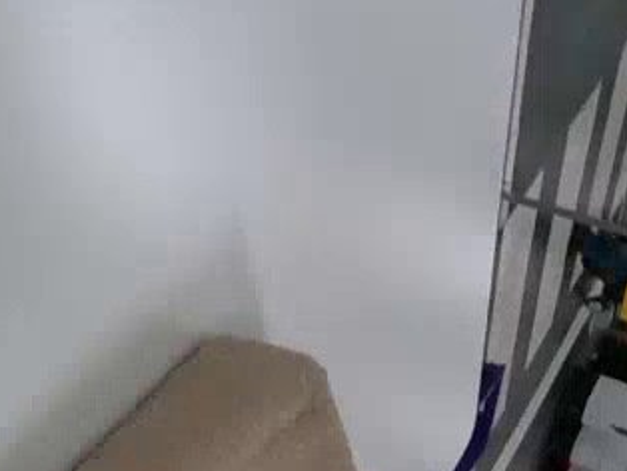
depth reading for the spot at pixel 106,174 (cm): 28
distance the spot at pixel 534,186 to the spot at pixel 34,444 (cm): 431
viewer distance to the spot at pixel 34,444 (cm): 28
